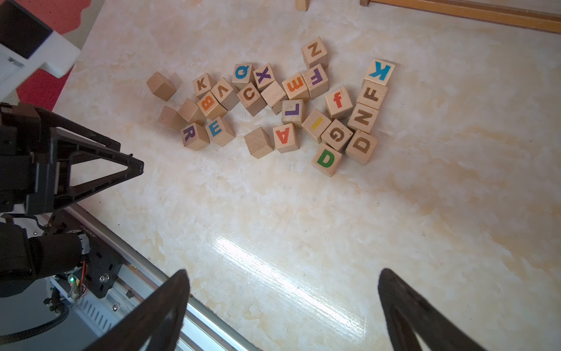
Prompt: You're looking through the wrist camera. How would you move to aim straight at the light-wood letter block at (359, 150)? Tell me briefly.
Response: 9.7 centimeters right and 0.1 centimeters up.

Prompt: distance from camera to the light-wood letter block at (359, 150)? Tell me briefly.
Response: I'd estimate 24.4 centimeters.

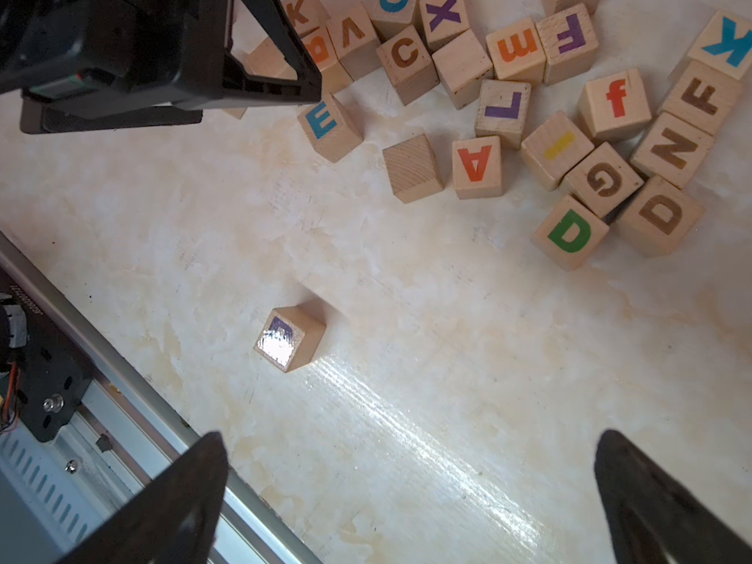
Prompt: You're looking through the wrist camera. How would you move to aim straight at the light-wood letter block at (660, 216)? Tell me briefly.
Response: 13.5 centimeters right and 0.8 centimeters up.

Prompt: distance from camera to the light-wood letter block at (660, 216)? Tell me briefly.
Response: I'd estimate 20.3 centimeters.

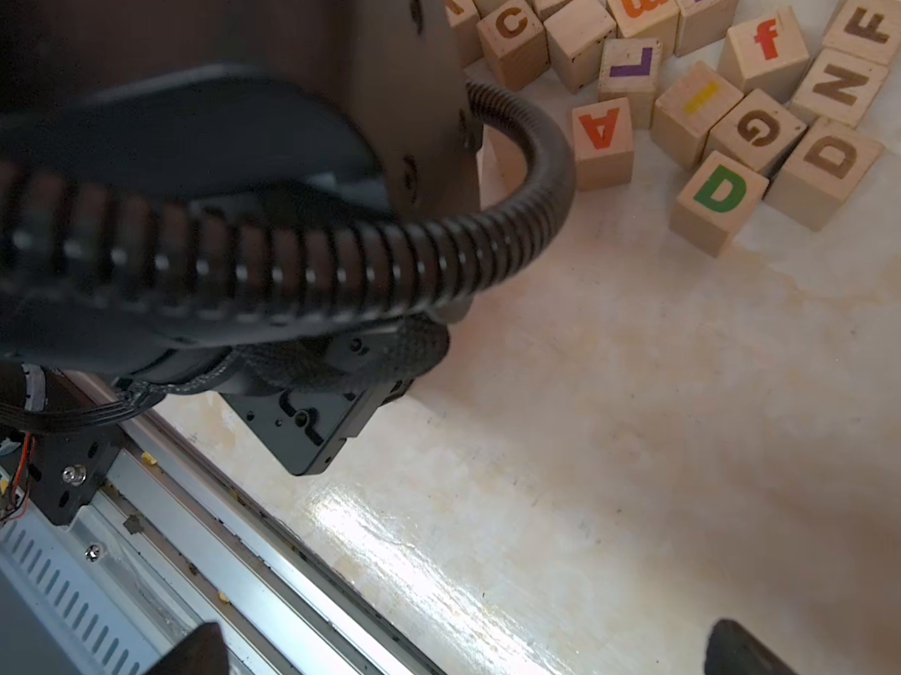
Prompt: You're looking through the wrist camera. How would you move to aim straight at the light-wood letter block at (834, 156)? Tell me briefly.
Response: 16.6 centimeters right and 7.1 centimeters up.

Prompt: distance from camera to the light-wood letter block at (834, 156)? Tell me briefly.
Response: I'd estimate 22.1 centimeters.

